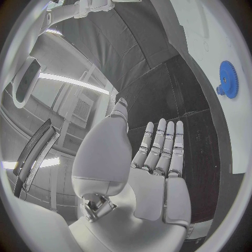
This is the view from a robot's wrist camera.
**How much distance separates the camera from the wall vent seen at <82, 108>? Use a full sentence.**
The distance from the camera to the wall vent seen at <82, 108> is 1.609 metres.

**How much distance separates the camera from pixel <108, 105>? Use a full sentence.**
The distance from the camera to pixel <108, 105> is 1.541 metres.

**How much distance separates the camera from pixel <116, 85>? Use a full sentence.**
The distance from the camera to pixel <116, 85> is 1.204 metres.

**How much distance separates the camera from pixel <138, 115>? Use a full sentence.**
The distance from the camera to pixel <138, 115> is 0.807 metres.

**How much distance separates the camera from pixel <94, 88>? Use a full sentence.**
The distance from the camera to pixel <94, 88> is 1.382 metres.

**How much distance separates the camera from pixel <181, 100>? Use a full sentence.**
The distance from the camera to pixel <181, 100> is 0.538 metres.

